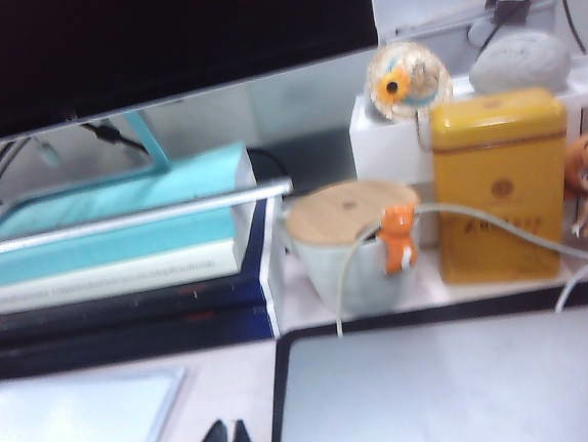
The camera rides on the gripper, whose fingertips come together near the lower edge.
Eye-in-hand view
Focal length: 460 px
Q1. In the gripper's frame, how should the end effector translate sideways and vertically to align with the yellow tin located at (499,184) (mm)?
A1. right by 158 millimeters, down by 52 millimeters

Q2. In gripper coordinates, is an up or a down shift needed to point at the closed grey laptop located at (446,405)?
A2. down

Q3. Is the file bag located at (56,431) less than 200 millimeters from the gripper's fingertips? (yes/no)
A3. no

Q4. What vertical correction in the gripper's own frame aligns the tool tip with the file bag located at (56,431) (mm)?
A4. down by 204 millimeters

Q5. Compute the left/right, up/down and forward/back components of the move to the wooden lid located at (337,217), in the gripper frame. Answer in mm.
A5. right by 50 millimeters, down by 85 millimeters, forward by 249 millimeters

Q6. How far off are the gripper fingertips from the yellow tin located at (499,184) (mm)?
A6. 291 millimeters

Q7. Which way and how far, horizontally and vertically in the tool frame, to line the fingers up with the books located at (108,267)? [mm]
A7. left by 136 millimeters, down by 137 millimeters

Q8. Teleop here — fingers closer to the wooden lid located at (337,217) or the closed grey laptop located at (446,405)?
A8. the closed grey laptop

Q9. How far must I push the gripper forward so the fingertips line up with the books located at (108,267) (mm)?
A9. 256 millimeters

